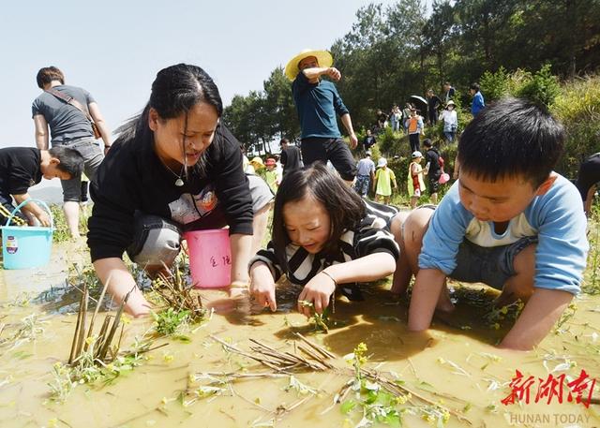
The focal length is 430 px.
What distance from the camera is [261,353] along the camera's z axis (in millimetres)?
1444

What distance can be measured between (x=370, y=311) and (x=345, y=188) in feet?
2.01

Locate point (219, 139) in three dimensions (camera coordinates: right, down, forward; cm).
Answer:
(-47, -44, 250)

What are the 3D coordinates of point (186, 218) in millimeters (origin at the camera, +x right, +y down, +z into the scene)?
(-710, 29, 2682)

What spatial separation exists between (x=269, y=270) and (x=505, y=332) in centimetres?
109

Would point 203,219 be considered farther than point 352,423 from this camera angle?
Yes

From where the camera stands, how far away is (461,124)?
16578 millimetres

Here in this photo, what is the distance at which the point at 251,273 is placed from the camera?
6.96 ft

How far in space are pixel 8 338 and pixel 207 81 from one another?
4.78 feet

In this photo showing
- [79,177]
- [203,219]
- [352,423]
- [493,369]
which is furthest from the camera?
[79,177]

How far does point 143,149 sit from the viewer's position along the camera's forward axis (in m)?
2.24

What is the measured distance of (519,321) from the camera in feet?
5.12

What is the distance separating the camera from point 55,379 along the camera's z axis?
139 cm

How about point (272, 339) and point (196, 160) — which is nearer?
point (272, 339)

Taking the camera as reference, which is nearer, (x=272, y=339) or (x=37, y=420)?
(x=37, y=420)

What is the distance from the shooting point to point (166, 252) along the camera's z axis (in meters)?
2.53

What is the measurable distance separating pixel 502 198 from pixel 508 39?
31.5 m

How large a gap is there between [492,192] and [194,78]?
1394 mm

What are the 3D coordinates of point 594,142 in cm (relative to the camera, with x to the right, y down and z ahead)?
(622, -150, 908)

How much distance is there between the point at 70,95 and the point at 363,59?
42.6 meters

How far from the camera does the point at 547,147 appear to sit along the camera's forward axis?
4.82ft

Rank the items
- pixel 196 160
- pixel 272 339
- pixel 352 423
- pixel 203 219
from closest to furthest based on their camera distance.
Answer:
pixel 352 423 → pixel 272 339 → pixel 196 160 → pixel 203 219

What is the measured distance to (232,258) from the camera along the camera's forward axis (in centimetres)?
257
